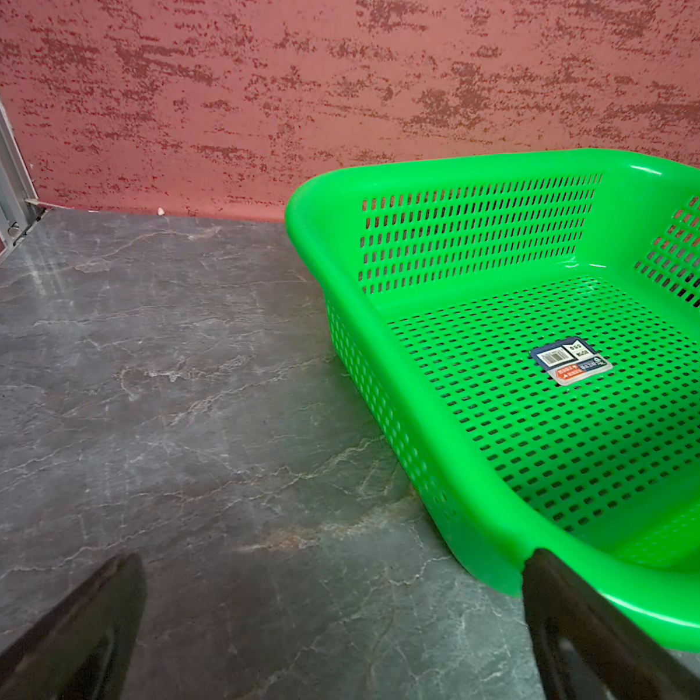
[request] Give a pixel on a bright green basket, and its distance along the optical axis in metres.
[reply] <563, 424>, 0.257 m
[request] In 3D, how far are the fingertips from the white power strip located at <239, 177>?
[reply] not in the image
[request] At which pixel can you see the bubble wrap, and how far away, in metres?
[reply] can't see any bubble wrap
